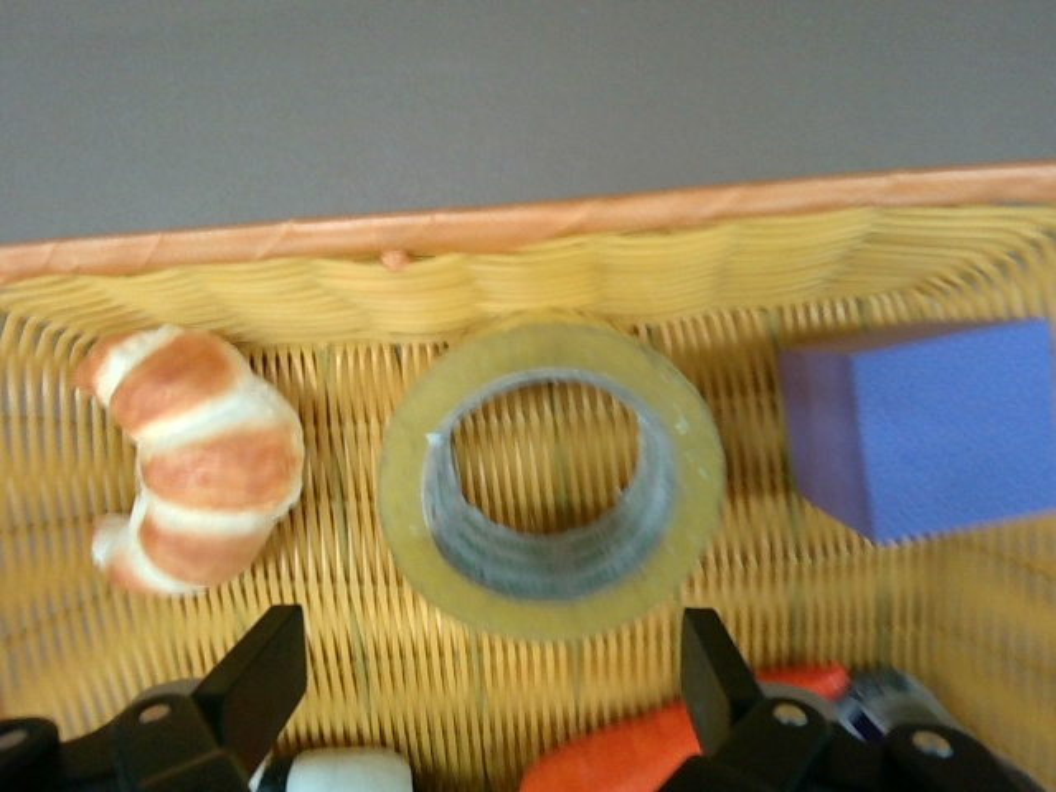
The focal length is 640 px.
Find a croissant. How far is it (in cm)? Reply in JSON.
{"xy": [190, 459], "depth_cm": 21.4}
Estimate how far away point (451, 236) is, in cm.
17.8
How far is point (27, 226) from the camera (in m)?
0.251
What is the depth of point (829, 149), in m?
0.246
